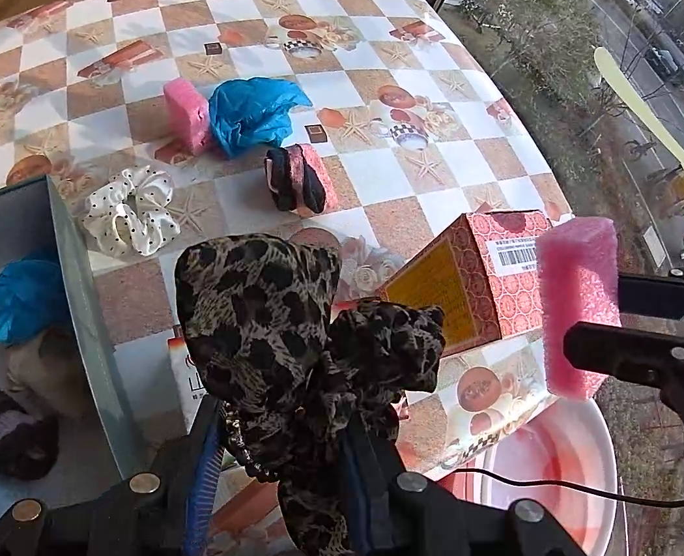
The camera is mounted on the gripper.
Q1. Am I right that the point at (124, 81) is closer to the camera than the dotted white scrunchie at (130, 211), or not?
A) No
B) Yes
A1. A)

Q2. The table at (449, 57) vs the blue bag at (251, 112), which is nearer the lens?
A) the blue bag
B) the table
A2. A)

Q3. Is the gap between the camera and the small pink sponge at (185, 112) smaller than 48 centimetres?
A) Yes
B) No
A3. A)

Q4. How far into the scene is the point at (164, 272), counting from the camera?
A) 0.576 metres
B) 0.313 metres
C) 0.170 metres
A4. B)

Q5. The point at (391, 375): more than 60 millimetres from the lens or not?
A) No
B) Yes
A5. B)

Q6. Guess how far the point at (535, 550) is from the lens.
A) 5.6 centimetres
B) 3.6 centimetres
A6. A)

